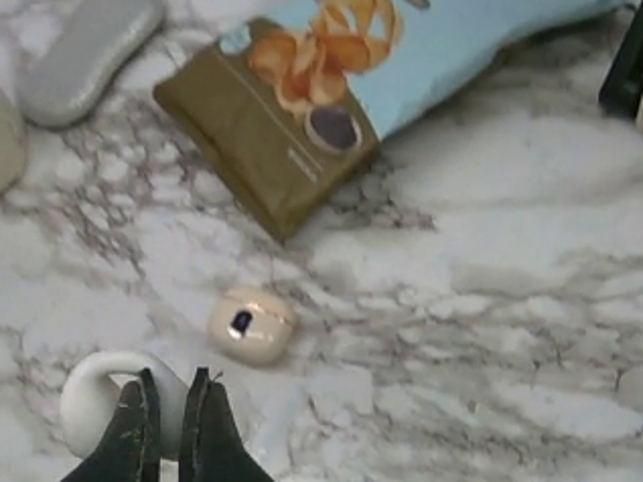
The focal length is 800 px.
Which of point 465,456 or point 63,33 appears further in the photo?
point 63,33

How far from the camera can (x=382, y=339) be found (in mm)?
486

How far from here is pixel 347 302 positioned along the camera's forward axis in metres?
0.504

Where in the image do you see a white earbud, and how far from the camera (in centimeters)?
(94, 395), 14.2 centimeters

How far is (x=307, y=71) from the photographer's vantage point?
559mm

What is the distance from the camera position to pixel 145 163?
61.0 cm

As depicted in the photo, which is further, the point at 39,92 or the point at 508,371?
the point at 39,92

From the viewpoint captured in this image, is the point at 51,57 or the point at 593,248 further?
the point at 51,57

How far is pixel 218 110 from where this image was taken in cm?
56.9

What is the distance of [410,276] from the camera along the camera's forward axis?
19.81 inches

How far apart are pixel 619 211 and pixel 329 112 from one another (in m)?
0.186

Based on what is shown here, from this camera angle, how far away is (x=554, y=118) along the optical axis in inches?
21.23

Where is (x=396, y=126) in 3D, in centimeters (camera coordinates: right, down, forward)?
(4.5, -7.0, 50.9)

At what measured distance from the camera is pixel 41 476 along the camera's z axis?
49.0cm

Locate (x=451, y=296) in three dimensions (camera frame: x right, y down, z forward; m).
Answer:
(0.076, 0.034, 0.489)

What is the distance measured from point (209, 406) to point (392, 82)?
16.41 inches

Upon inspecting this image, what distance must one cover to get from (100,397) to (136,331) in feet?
1.310

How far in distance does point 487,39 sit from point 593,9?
0.072 metres
